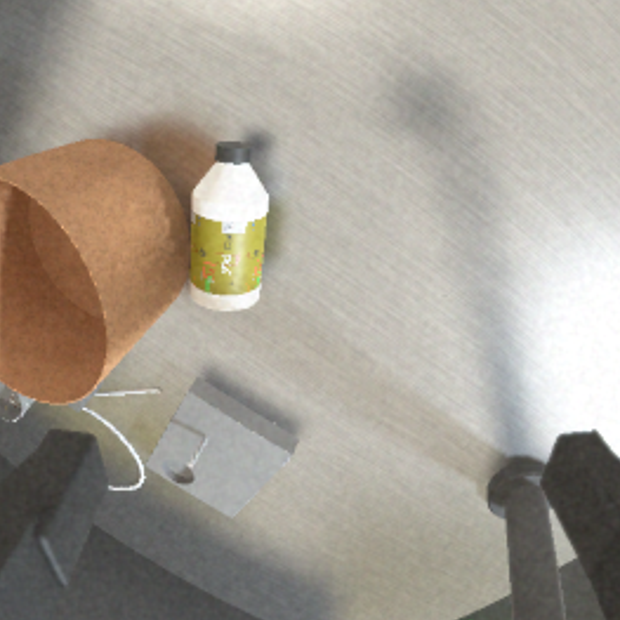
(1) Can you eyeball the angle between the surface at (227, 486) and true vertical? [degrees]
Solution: 90°
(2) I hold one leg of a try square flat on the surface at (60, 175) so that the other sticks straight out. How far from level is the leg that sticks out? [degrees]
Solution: 0°
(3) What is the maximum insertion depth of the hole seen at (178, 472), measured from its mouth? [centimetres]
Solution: 1.3 cm
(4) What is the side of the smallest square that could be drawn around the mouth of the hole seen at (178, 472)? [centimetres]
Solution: 4.6 cm
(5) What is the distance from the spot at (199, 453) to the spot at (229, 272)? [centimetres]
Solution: 23.4 cm
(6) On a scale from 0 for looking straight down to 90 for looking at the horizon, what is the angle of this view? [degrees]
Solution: 31°
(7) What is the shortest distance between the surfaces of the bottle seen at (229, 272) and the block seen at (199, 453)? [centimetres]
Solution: 13.4 cm
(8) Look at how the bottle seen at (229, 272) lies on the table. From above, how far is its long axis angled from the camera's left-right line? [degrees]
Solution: 83°
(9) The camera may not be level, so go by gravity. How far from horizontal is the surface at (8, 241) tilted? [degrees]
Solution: 89°
